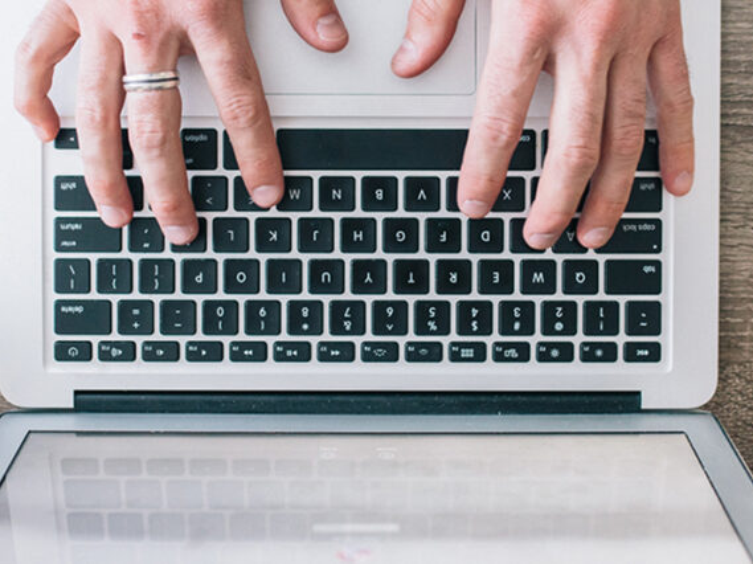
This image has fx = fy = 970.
Q: Can you tell how far the laptop hinge at [354, 403] is from the camera in metres? Just the number.
A: 0.430
Q: How far does the laptop screen at [351, 498] lie from the point of view of this shot in metres? Just the number.
A: 0.396
Q: Camera-to-laptop keyboard at [351, 265] range in metres? Just the number.
A: 0.424
Q: How much distance separates the camera from point [584, 240] in metres? Just the number.
A: 0.419
Q: How far is point [278, 172] from me, looking through this camera in metres? Just the number.
A: 0.411
